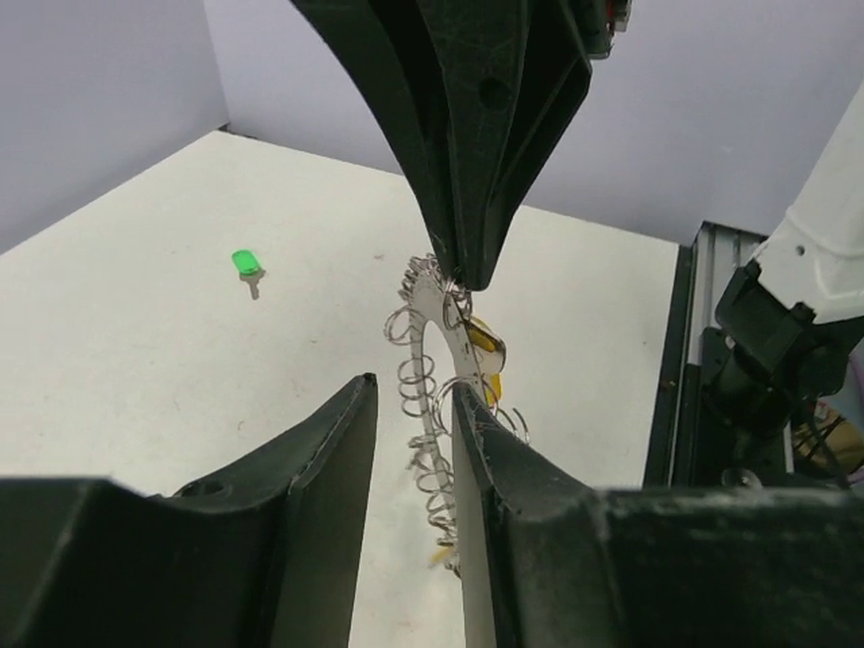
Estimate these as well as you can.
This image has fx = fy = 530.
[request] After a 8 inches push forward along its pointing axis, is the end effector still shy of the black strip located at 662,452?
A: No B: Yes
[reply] A
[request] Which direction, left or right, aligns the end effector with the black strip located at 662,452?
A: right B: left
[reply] A
